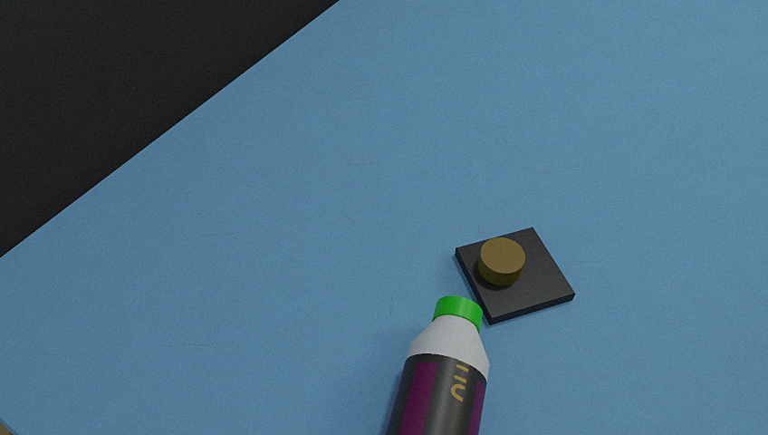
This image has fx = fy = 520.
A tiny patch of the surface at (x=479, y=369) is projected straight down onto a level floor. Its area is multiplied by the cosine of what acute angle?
Roughly 50 degrees.
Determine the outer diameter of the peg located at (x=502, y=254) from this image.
Roughly 3 cm.
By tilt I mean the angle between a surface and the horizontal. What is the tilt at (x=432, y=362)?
Roughly 18 degrees.
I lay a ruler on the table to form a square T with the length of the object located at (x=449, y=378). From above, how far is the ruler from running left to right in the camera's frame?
Roughly 17 degrees.
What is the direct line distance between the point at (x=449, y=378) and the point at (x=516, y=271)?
Roughly 10 cm.
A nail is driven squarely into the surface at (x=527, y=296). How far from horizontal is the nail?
Roughly 90 degrees.
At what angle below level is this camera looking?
Roughly 50 degrees.
